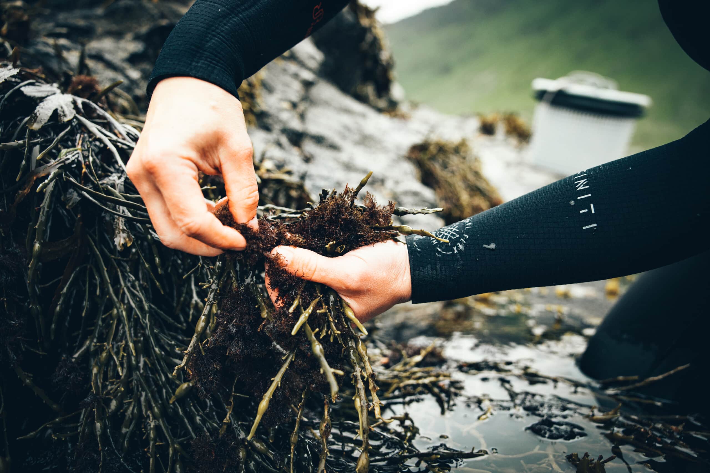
The spot at pixel x=420, y=393 and the white bucket at x=582, y=122: which is further from the camera?
A. the spot at pixel x=420, y=393 B. the white bucket at x=582, y=122
B.

The spot at pixel x=186, y=59 and the spot at pixel x=75, y=208: which is further from the camera?
A. the spot at pixel x=186, y=59 B. the spot at pixel x=75, y=208
B.

what is distance between the spot at pixel x=420, y=393 and the white bucket at x=582, y=122
A. 0.955 m B. 1.861 m C. 3.624 m
A.

What depth would a depth sensor at the camera report for the spot at pixel x=596, y=228?
A. 0.248 m B. 0.426 m
A.

